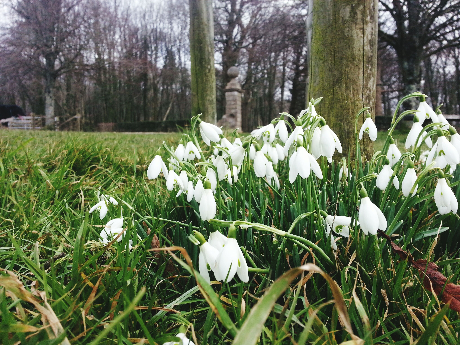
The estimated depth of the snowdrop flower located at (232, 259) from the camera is 9.0 inches.
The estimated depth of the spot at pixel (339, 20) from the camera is 11.5 inches.
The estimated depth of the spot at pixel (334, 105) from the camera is 11.7 inches.
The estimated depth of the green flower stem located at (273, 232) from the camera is 9.2 inches.
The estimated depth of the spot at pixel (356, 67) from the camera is 11.6 inches.
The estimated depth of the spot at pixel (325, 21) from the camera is 11.6 inches.
